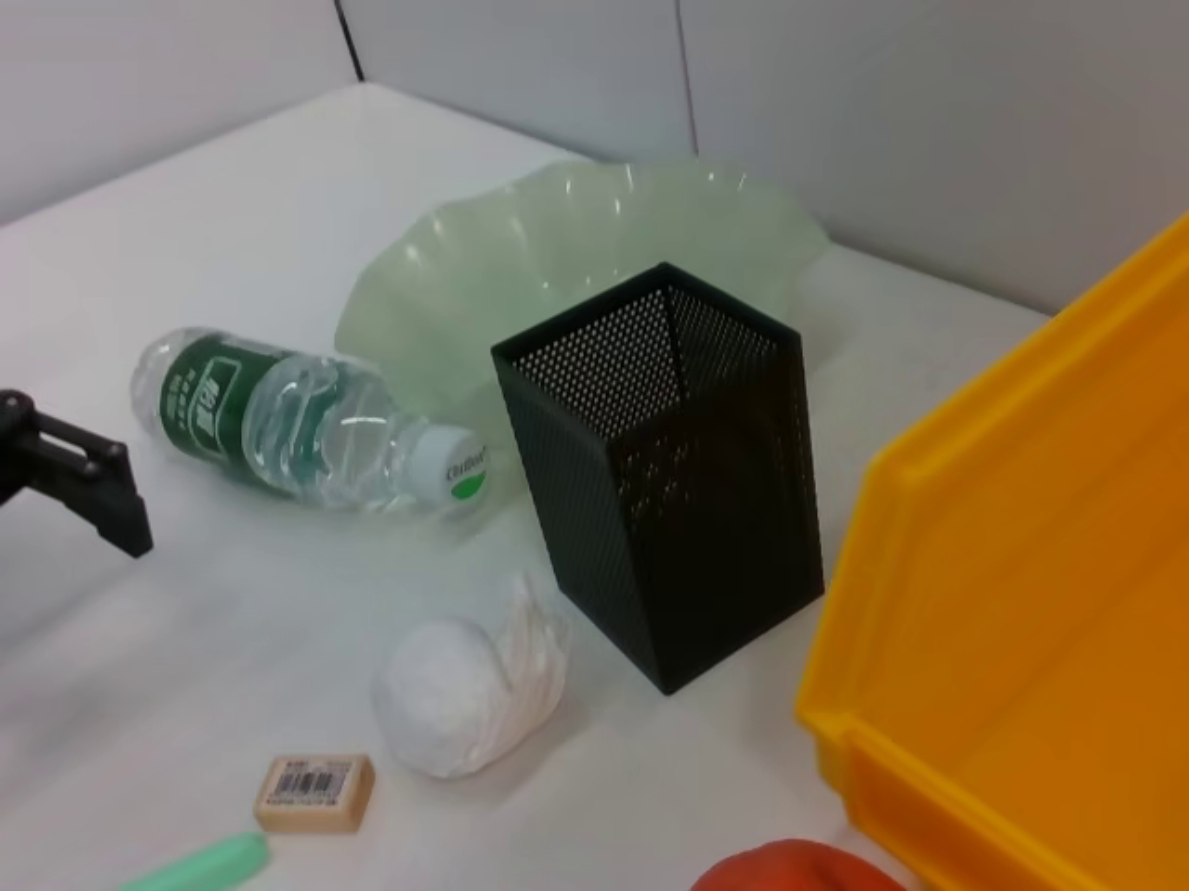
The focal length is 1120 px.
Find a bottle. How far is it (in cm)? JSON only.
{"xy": [307, 426], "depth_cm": 45.6}
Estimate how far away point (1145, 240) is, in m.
0.46
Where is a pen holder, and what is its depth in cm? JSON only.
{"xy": [641, 440], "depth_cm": 31.5}
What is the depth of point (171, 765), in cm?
39.2
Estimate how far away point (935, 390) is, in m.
0.48
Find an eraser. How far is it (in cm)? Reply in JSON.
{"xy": [311, 793], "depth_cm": 35.5}
